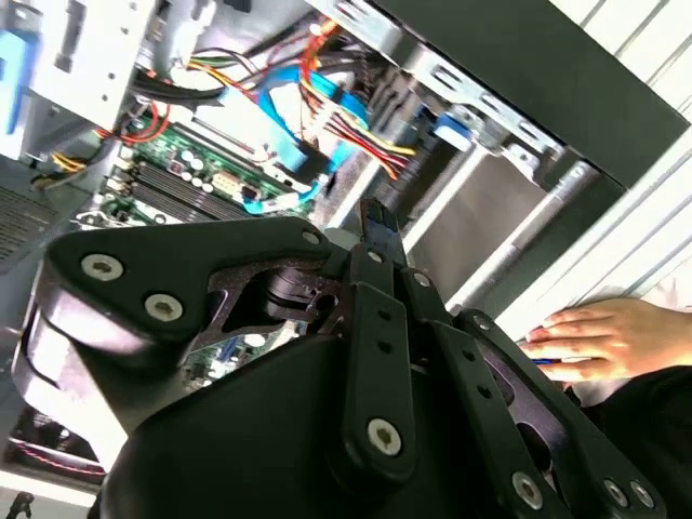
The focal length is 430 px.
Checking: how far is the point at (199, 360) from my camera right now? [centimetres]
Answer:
It's roughly 47.4 cm from the lens.
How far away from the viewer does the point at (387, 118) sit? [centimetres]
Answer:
I'd estimate 25.1 cm.
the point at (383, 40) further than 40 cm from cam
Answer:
Nope
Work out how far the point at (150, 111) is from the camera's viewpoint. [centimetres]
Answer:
Depth: 33.0 cm.
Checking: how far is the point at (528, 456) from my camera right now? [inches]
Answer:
About 2.9 in from the camera.
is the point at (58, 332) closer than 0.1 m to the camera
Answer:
Yep
